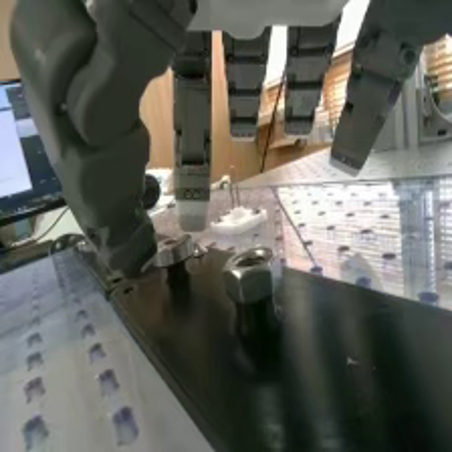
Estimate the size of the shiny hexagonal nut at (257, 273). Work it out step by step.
Physical span ≈ 2.0 cm
Edge pixels: (224, 284), (280, 266)
Apparent span = √((280 - 224)² + (284 - 266)²) = 59 px
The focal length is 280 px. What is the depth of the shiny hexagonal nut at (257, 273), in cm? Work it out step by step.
Depth = focal length × physical span / apparent span = 280 × 2.0 / 59 = 9.5 cm
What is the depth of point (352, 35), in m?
2.437
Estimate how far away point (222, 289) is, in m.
0.131
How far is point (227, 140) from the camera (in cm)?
316.0
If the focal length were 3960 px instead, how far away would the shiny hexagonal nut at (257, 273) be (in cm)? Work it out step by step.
Depth = focal length × physical span / apparent span = 3960 × 2.0 / 59 = 134.2 cm
